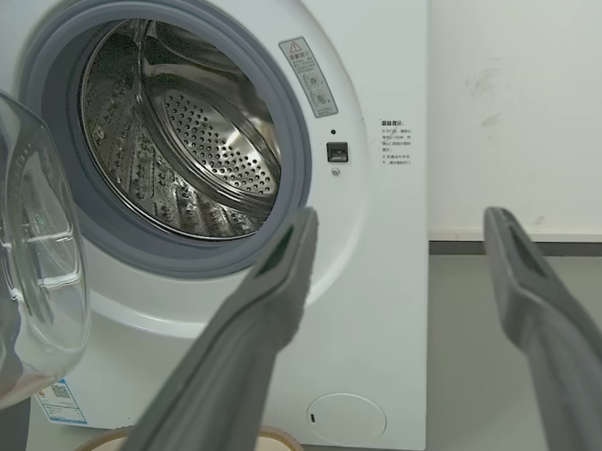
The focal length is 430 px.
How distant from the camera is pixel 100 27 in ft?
1.67

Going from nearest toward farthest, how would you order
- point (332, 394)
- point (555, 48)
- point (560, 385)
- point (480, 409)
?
point (560, 385) → point (332, 394) → point (480, 409) → point (555, 48)

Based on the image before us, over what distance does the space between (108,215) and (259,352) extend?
0.60 metres

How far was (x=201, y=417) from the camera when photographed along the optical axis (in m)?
0.07

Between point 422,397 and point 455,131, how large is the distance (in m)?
0.64

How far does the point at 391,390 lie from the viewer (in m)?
0.58

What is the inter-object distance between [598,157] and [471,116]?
0.33 m

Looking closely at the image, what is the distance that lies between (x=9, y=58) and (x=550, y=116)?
0.96m

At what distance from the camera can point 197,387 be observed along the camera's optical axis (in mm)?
71

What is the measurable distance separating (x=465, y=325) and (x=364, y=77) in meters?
0.67

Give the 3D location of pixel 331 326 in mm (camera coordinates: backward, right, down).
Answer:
(-549, 38, 127)

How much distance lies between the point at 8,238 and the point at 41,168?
0.08 metres

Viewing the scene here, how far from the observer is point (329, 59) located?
0.41 metres

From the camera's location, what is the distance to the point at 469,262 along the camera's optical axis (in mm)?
1080

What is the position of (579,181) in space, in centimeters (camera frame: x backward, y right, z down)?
(-92.8, 67.5, -10.6)

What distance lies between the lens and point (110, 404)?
2.392ft

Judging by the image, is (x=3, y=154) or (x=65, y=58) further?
(x=65, y=58)

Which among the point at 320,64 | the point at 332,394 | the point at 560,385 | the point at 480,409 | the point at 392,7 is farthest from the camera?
the point at 480,409

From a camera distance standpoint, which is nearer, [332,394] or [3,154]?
[3,154]

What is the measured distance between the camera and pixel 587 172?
0.91 m

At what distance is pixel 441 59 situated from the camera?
88.1 cm

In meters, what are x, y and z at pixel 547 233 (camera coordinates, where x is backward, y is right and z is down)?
(-1.004, 0.629, 0.025)
